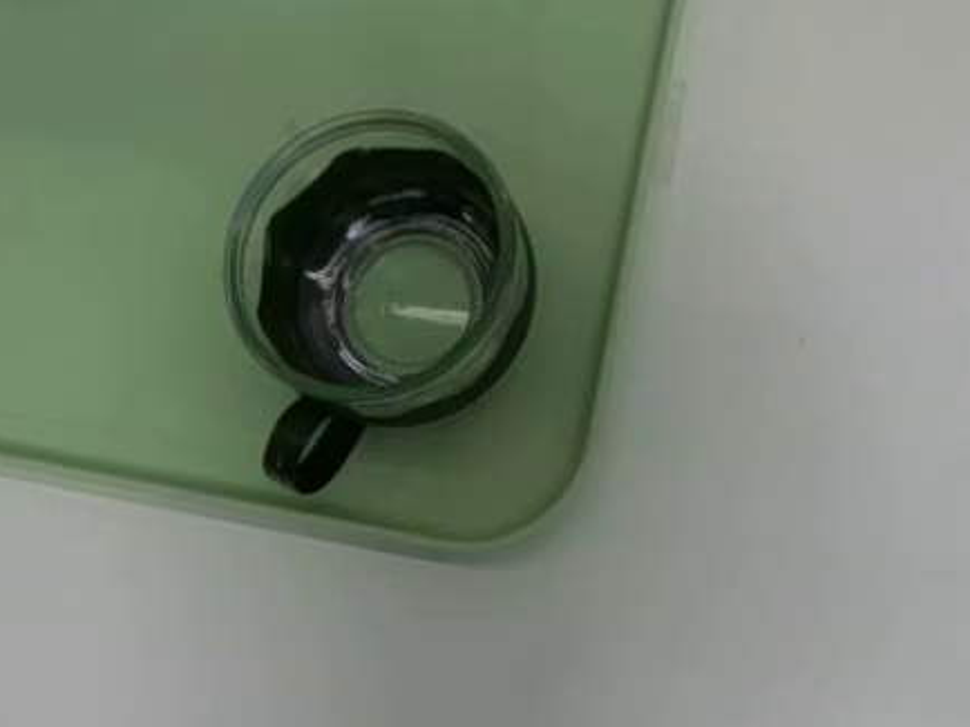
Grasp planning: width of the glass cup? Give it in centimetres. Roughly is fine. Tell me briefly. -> Maybe 8 cm.
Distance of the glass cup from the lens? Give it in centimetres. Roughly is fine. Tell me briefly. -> About 41 cm.
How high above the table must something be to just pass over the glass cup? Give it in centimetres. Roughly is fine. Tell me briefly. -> It reaches 5 cm.
